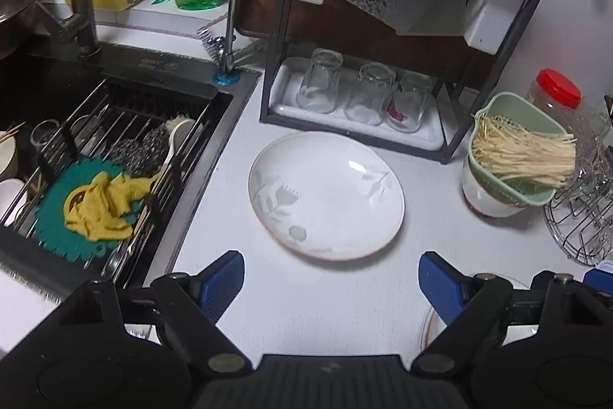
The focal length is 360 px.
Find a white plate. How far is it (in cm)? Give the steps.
Location: (323, 194)
Endpoints: (250, 170), (401, 221)
Span in the image = sqrt((401 - 250)^2 + (221 - 170)^2) = 159 px
Actual span ≈ 18.2 cm
Distance from the camera = focal length * actual span / span in the image = 360 * 18.2 / 159 = 41.2 cm
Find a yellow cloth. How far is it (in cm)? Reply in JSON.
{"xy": [94, 213], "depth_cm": 39.8}
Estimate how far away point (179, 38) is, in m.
0.603
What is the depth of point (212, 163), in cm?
43.4
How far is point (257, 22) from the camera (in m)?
0.494
